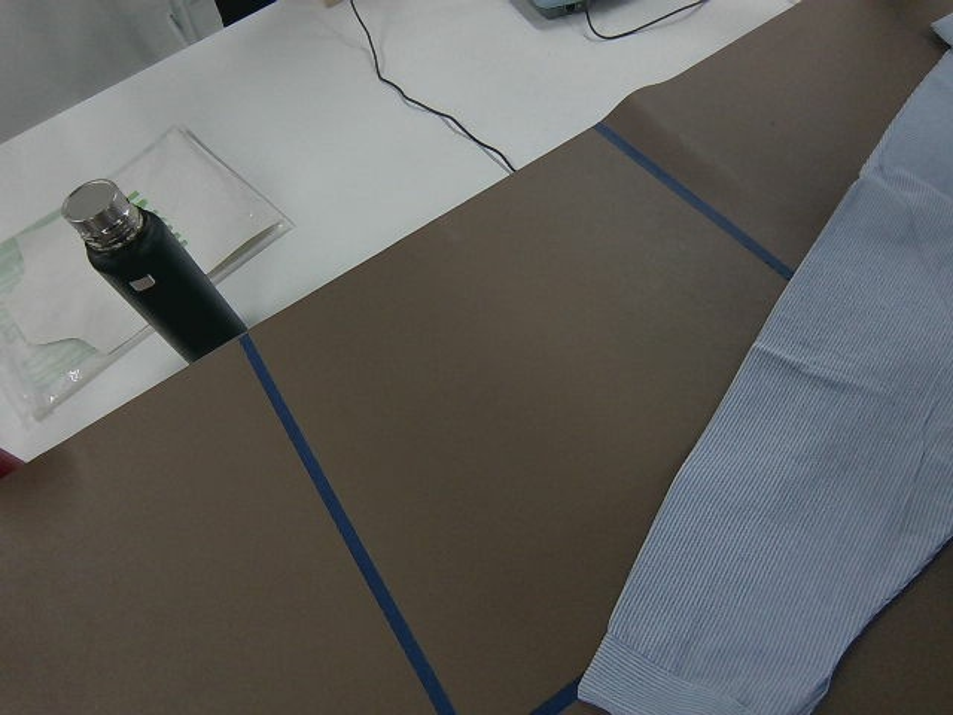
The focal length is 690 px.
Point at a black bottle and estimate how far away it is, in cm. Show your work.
Location: (134, 249)
Edges: (119, 292), (179, 245)
Size in pixels = sqrt((179 - 119)^2 + (292 - 245)^2) = 76 px
True size ≈ 6.5 cm
Distance = focal length * true size / size in pixels = 690 * 6.5 / 76 = 59.0 cm
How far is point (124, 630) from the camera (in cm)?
50.0
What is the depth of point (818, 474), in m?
0.47
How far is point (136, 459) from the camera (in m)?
0.58
